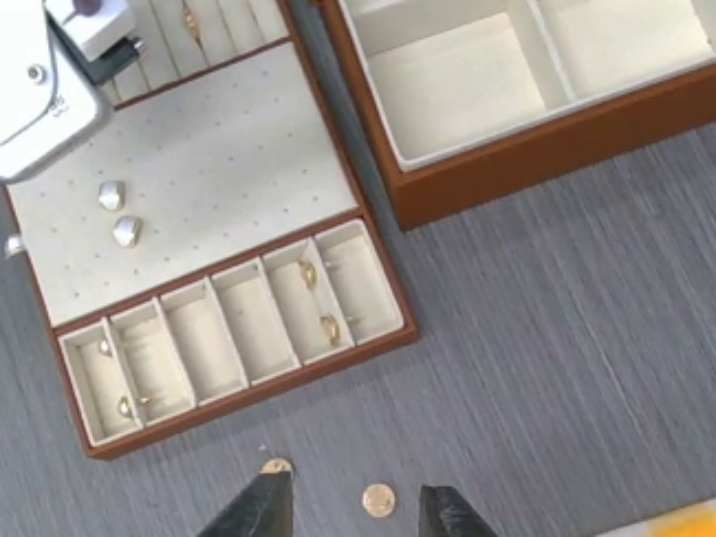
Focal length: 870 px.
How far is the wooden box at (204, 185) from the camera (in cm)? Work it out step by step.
Actual span ≈ 15.1 cm
Edges: (27, 257), (335, 133)
Span in pixels = √((335 - 27)² + (257 - 133)²) = 332 px
Depth = focal length · actual span / span in pixels = 870 · 15.1 / 332 = 39.6 cm
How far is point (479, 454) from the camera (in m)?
0.386
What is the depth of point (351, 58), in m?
0.357
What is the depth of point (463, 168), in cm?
35.3
